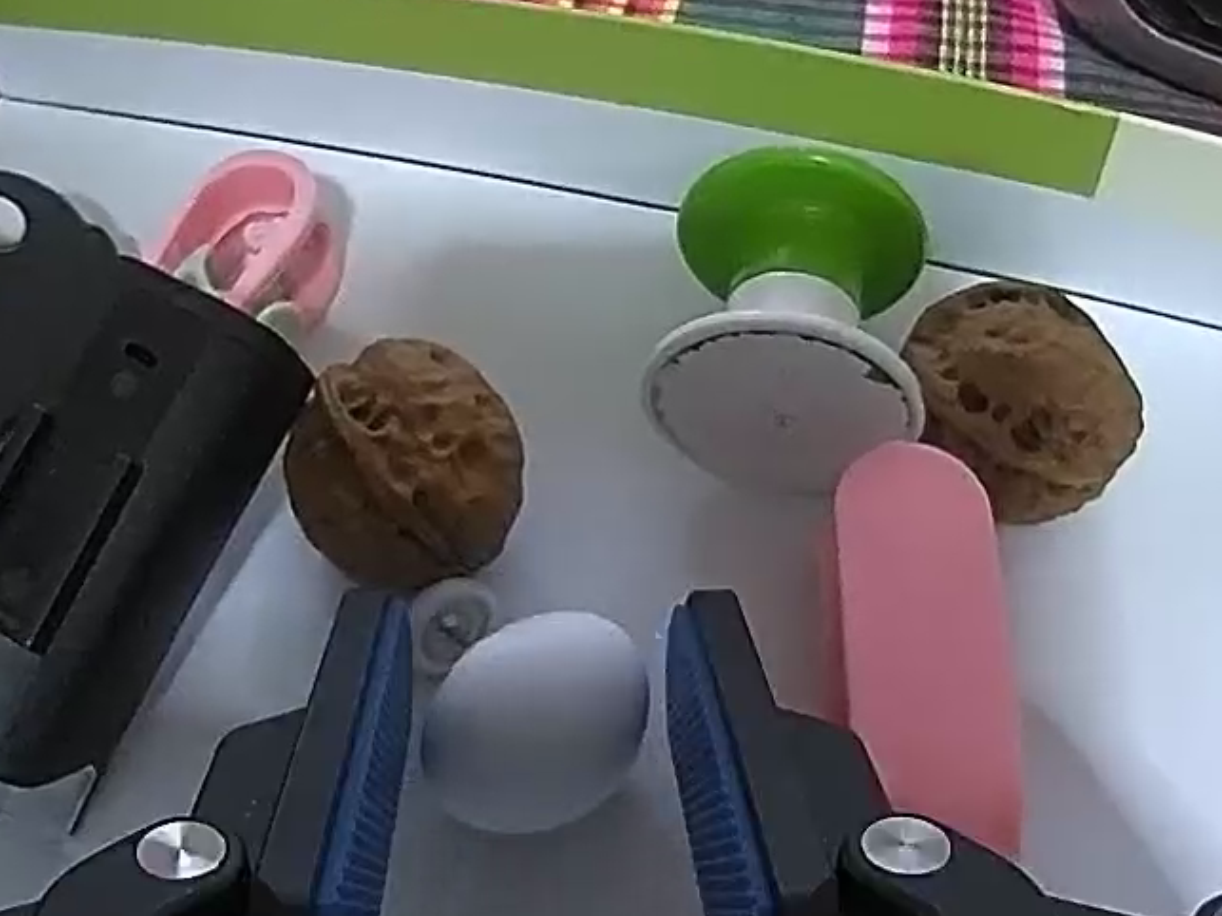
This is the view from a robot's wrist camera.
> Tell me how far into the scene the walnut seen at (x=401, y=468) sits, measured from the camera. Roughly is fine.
129 millimetres
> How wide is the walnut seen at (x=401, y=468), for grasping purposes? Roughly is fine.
27 millimetres
